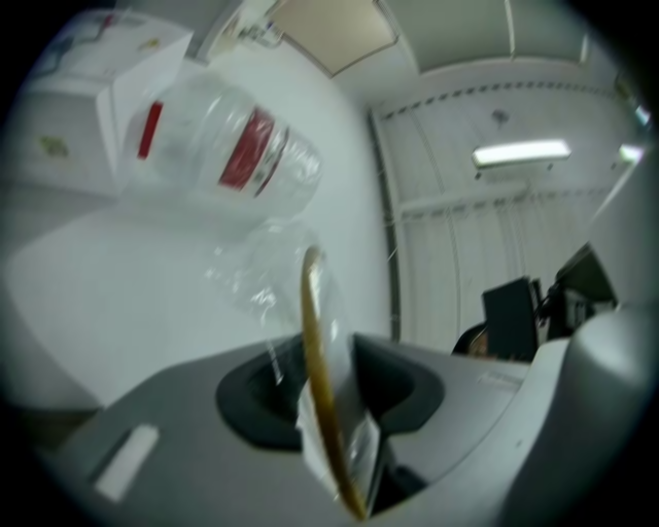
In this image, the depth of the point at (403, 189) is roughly 1.7 m.
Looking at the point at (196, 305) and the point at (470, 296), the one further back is the point at (470, 296).
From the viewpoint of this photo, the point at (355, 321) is 0.9 m away.
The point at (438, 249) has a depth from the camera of 1.5 m.
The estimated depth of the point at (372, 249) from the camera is 1.3 m.
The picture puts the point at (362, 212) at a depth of 1.2 m.
